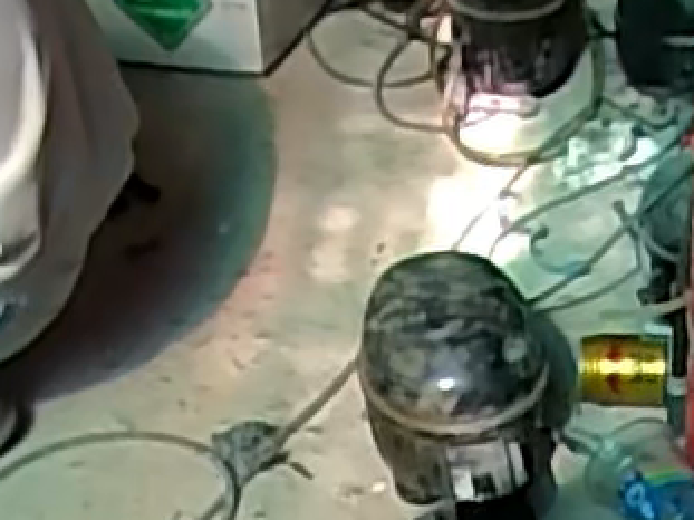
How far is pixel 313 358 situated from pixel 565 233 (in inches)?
12.16

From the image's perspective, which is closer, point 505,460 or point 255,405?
point 505,460

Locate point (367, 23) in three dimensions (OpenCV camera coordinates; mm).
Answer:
(25, -293, 1772)

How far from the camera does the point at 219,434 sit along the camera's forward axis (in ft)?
4.120

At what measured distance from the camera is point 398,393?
108.8 centimetres

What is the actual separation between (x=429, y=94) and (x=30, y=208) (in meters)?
0.662

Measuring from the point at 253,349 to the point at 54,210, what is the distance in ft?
0.894

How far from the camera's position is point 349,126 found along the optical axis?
1.615 meters

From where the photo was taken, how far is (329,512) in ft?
3.811

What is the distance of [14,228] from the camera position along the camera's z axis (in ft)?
3.444

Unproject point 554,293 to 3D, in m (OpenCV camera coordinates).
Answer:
(0.201, 0.032, 1.370)

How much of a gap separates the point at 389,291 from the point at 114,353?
34.3cm

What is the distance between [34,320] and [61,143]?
137 mm

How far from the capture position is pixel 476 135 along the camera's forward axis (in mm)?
1639

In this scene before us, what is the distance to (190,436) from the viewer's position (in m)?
1.261

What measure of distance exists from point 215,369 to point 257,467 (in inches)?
5.24

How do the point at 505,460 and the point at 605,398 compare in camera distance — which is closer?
the point at 505,460

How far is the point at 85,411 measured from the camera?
128.8 cm

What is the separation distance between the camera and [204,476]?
1225 millimetres

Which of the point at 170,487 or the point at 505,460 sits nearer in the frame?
the point at 505,460

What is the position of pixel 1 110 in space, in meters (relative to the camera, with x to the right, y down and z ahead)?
(-0.248, -0.108, 1.066)
